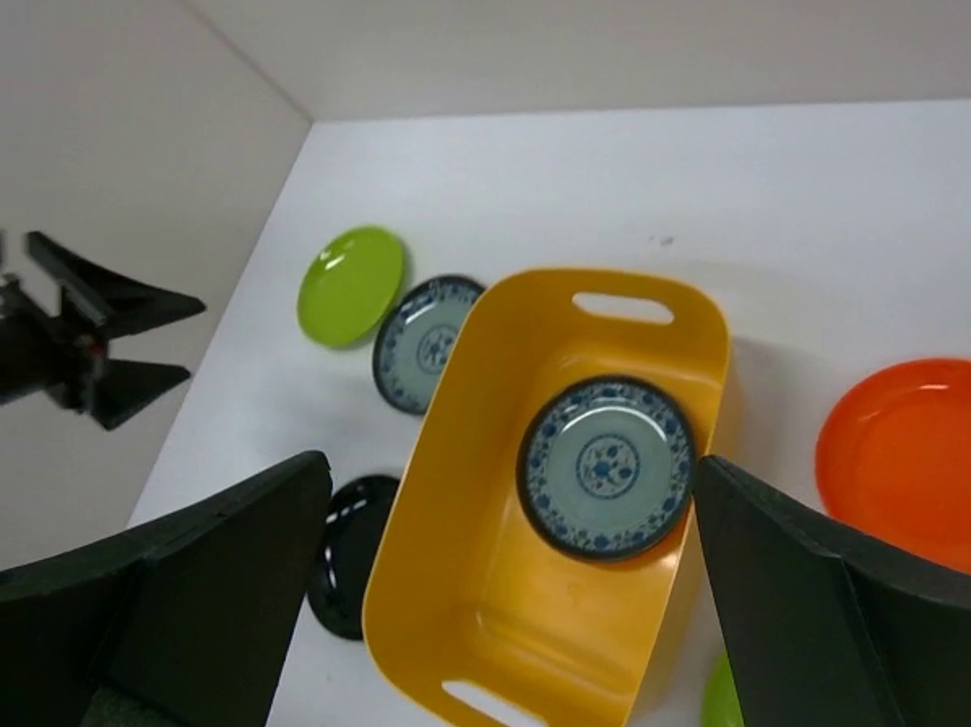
> Is the patterned plate at pixel x=608, y=453 within a radius of 700 millimetres around the gripper fingertips?
yes
> Would you say the orange plate at pixel x=926, y=450 is left or right of the gripper? Reply in plain English.
With respect to the fingers, the orange plate at pixel x=926, y=450 is located on the right.
> What is the depth gap between the gripper fingertips and the orange plate at pixel x=926, y=450, along the approach direction only? Reply in plain English.
The approach depth from the fingertips to the orange plate at pixel x=926, y=450 is about 157 millimetres.
